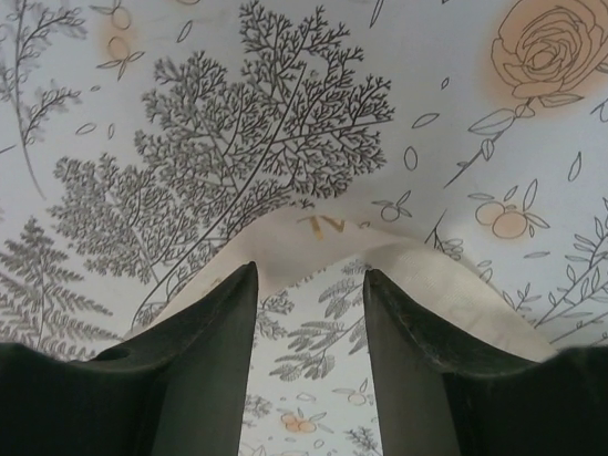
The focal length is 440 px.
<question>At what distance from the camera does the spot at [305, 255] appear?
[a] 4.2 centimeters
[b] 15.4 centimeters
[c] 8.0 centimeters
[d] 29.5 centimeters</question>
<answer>b</answer>
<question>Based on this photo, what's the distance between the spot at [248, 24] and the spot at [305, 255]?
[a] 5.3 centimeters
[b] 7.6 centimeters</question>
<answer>b</answer>
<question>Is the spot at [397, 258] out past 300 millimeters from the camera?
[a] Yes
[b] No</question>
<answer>b</answer>
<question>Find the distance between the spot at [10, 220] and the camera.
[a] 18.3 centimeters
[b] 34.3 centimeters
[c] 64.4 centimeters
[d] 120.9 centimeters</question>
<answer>a</answer>
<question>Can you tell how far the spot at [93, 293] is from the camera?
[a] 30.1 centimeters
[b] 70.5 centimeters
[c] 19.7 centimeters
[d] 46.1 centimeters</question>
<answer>c</answer>
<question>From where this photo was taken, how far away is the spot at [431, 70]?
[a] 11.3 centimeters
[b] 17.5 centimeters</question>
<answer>a</answer>
